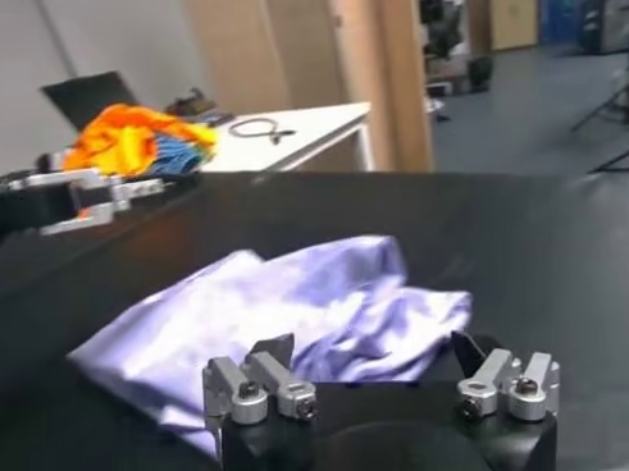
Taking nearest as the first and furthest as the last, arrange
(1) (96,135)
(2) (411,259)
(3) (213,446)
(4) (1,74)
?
(3) (213,446) → (2) (411,259) → (1) (96,135) → (4) (1,74)

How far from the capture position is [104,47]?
3.534 m

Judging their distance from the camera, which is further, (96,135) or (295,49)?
(295,49)

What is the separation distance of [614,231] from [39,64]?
12.492ft

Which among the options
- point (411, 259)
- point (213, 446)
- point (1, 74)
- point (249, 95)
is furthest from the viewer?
point (1, 74)

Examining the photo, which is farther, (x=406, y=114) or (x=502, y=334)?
(x=406, y=114)

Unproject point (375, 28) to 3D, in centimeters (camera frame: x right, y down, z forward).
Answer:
(33.0, -109.5, 222.2)

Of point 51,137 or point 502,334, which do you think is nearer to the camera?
point 502,334

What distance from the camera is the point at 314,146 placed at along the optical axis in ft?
3.675

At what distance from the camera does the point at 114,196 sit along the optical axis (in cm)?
29.5

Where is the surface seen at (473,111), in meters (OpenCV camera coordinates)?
(1.539, -1.194, 3.958)

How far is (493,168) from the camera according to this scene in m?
2.651

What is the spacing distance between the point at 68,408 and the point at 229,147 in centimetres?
90.2

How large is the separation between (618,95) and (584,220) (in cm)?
332.5

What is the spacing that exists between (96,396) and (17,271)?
448 millimetres

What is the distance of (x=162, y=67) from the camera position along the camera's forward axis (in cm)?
393.7

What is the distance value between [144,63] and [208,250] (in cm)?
376.7

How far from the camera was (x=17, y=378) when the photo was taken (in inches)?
17.54

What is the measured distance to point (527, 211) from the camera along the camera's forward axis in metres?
0.469

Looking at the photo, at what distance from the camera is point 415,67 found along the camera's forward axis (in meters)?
2.072

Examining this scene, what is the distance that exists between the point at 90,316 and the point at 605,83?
4.661 metres

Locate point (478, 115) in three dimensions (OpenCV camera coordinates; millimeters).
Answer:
(1518, -1106, 3780)

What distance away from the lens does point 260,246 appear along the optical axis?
0.568 metres
